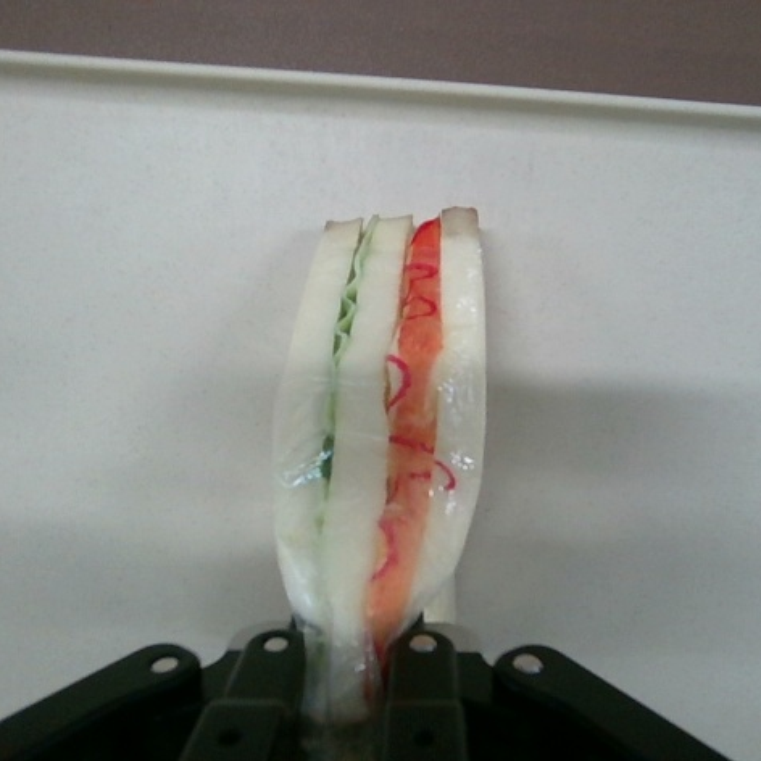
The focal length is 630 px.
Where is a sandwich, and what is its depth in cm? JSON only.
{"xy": [379, 436], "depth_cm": 13.2}
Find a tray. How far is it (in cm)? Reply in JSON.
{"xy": [89, 323], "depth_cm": 20.8}
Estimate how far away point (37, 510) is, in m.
0.220
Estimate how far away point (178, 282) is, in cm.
20.6
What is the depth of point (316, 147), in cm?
19.9
